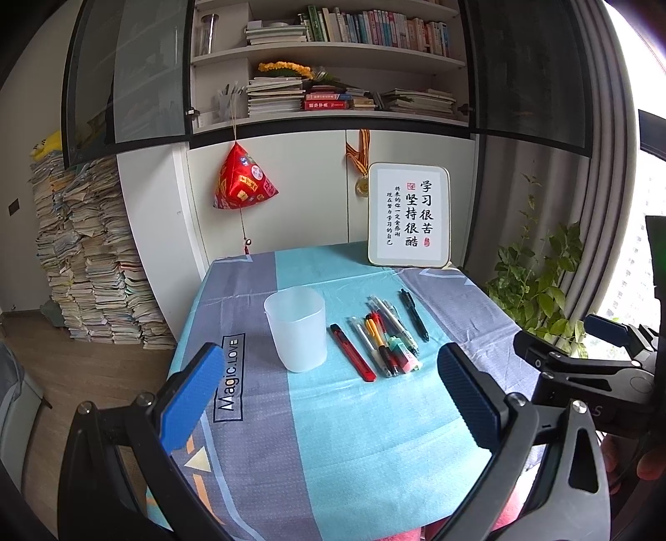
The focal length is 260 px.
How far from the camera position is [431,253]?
54.8 cm

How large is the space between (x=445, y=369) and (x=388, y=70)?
1.215m

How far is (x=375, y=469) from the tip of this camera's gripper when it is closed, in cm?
18.6

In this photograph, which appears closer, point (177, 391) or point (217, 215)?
point (177, 391)

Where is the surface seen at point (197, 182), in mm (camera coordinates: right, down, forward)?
(-440, -290, 704)

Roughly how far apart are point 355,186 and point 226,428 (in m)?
0.763

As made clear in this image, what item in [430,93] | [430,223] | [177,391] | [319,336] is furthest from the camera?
[430,93]

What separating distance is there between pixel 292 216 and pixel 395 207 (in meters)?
0.388

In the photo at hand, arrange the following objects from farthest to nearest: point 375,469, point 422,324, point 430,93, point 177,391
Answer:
point 430,93, point 422,324, point 375,469, point 177,391

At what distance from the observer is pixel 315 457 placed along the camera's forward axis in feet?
0.711

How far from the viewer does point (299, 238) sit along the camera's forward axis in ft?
2.835

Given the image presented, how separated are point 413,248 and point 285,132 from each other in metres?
0.527

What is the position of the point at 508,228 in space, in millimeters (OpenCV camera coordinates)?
(655, -164, 790)

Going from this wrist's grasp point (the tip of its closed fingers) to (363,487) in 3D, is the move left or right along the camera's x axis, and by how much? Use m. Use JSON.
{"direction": "right", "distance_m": 0.029}

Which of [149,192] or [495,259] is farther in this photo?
[495,259]

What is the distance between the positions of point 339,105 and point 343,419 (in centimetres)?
82.3

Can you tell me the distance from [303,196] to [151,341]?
997mm

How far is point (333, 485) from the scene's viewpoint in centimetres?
18.7

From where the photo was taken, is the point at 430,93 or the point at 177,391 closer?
the point at 177,391

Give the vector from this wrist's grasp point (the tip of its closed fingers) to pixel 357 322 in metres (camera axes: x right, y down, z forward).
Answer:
(0.037, 0.046, 0.271)

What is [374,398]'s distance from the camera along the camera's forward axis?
28.3 centimetres

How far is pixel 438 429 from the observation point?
0.235 m

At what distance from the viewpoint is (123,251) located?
769 millimetres

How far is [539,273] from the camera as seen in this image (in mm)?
620

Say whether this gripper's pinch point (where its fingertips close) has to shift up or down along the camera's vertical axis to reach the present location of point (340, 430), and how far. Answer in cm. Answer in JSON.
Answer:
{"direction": "down", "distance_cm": 14.3}

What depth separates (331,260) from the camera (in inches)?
23.68

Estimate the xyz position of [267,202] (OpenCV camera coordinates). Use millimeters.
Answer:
(-214, -224, 782)
